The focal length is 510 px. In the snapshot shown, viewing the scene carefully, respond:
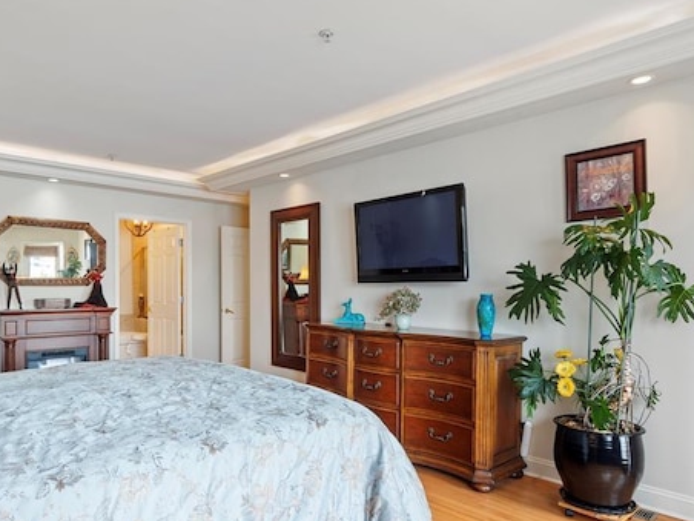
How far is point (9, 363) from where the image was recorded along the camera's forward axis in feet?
14.9

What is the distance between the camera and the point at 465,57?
123 inches

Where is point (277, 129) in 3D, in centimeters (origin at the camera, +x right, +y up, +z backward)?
(-60, 109, -437)

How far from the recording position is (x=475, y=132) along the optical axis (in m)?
3.84

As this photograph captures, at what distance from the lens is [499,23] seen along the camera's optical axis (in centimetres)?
274

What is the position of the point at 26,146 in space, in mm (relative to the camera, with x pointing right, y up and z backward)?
(-2986, 1051, -4631)

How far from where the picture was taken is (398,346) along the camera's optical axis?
3568mm

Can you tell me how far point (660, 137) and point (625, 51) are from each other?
56cm

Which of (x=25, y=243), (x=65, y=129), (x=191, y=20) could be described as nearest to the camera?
(x=191, y=20)

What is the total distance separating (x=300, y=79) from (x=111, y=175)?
2821 mm

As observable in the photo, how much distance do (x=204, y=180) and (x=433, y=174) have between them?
9.06ft

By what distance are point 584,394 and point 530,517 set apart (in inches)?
28.9

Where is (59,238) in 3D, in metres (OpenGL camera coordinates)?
(-3.03, 0.22, -5.18)

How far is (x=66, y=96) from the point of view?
3.43 meters

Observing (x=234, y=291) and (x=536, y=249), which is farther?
(x=234, y=291)

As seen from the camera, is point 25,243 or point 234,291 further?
point 234,291

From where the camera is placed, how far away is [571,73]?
2.99 meters

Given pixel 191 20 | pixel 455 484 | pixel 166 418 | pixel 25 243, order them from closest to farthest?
pixel 166 418 < pixel 191 20 < pixel 455 484 < pixel 25 243

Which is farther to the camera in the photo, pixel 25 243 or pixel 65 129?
pixel 25 243

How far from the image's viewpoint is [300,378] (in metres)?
5.18

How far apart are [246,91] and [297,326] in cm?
251

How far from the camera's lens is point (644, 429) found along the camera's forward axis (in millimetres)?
2828

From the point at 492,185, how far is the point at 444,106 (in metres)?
0.66
